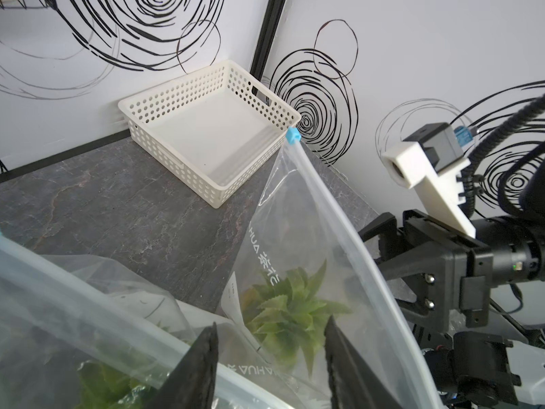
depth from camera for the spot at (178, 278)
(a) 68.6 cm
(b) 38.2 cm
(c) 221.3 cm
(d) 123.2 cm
b
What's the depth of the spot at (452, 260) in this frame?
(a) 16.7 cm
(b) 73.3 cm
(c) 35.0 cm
a
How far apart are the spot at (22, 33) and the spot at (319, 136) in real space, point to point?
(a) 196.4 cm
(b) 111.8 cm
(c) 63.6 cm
c
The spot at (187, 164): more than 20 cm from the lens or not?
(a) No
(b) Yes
b
